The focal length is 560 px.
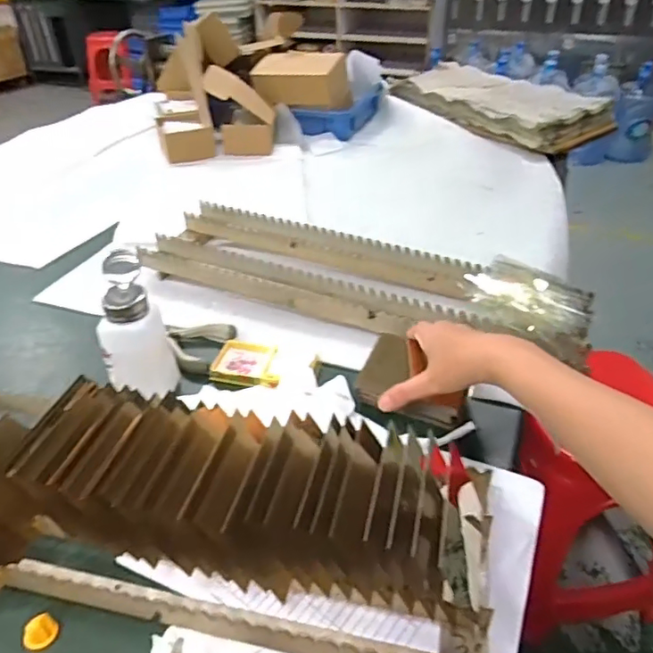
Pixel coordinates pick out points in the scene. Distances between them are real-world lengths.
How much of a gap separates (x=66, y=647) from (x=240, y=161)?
853mm

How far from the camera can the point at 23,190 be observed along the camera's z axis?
39.66 inches

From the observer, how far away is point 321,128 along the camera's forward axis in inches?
45.90

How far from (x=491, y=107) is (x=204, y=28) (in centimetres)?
59.8

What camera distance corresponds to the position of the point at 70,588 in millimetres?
379

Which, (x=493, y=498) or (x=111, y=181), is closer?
(x=493, y=498)

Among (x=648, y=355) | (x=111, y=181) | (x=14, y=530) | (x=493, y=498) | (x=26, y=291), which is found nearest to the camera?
(x=14, y=530)

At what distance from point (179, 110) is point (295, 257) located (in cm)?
64.6

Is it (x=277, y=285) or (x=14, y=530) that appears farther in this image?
(x=277, y=285)

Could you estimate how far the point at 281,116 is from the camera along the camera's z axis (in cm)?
116.5

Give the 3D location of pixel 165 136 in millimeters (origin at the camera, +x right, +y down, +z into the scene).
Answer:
(-312, -367, 1077)

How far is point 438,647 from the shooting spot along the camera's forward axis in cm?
37.4

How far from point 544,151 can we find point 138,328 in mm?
868

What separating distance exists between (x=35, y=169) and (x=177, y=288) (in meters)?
0.559

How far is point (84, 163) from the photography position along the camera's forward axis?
1.085 m

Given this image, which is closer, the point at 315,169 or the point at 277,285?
the point at 277,285

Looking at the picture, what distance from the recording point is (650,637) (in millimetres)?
1042

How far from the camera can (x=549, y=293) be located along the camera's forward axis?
0.626 metres

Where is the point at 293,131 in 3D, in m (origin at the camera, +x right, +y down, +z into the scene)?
(-0.070, -0.406, 1.160)

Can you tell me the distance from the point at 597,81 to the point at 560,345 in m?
2.359

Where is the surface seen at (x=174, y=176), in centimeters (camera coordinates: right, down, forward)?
(-28.1, -27.8, 102.8)

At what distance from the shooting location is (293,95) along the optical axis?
1.155 m

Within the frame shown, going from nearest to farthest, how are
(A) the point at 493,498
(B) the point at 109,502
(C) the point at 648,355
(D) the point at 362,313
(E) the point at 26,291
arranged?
(B) the point at 109,502
(A) the point at 493,498
(D) the point at 362,313
(E) the point at 26,291
(C) the point at 648,355
